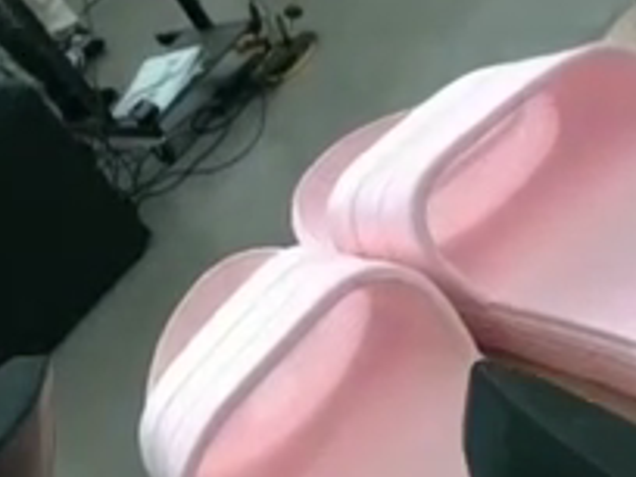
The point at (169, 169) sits 3.0 meters from the camera.
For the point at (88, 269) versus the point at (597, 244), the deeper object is the point at (88, 269).
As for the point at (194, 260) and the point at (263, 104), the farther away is the point at (263, 104).
